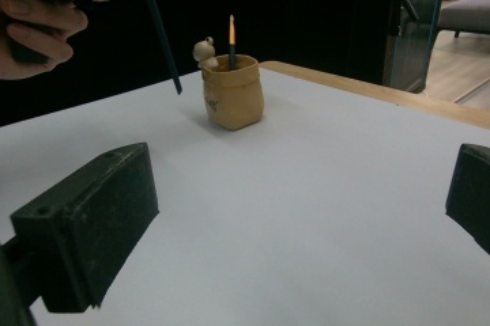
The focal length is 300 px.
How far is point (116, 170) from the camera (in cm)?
7.3
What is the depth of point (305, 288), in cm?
19.1
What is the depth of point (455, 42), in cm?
324.1
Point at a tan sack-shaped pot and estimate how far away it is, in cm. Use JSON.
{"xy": [232, 93], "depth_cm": 35.2}
